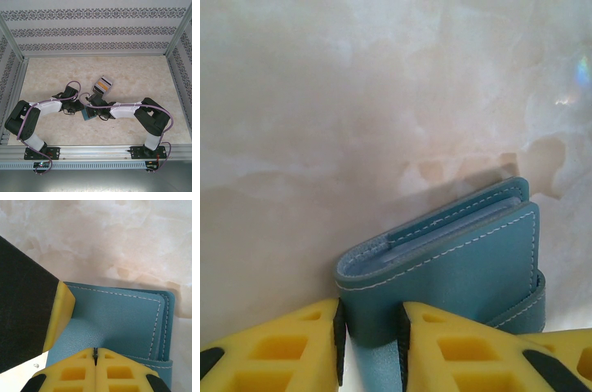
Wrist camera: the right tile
* **end effector approach distance the blue wallet at (458, 260) (cm):** 1
* **lateral correction for the blue wallet at (458, 260):** right
